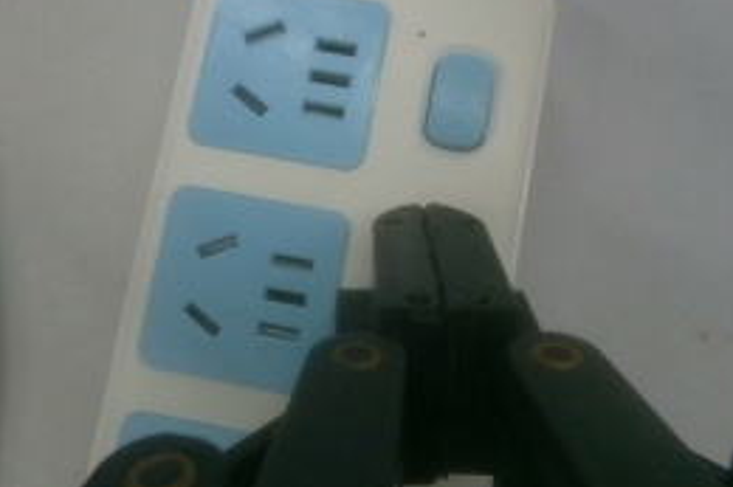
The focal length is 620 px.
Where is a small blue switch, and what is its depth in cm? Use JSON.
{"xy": [460, 99], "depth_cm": 11.5}
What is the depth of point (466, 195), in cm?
11.4
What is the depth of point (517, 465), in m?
0.070
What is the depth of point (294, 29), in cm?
11.8
